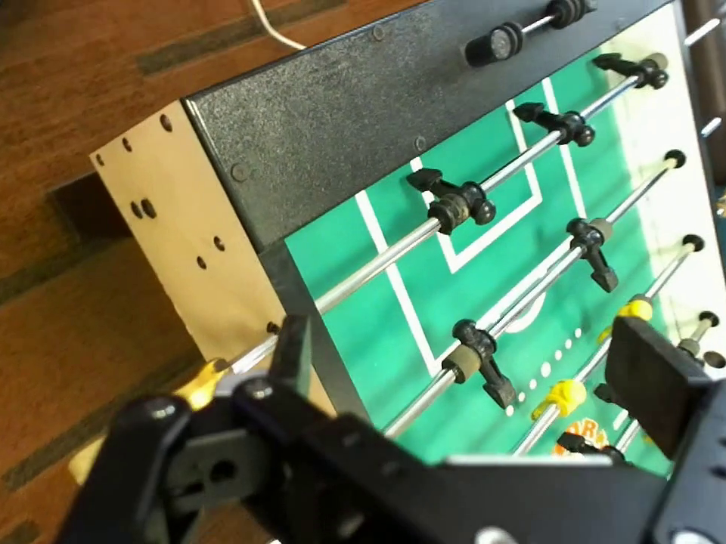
I want to know how far the spot at 15,137 is from the camera.

Roughly 114.3 centimetres

Estimate depth: the spot at 42,258.

Roughly 121.1 centimetres

distance from camera to the spot at 38,39?

Roughly 114.6 centimetres

How far does the spot at 294,436 lie from the point of view of this shot?

Roughly 9.4 centimetres

For this image, determine the depth of the spot at 526,384.

Roughly 83.5 centimetres

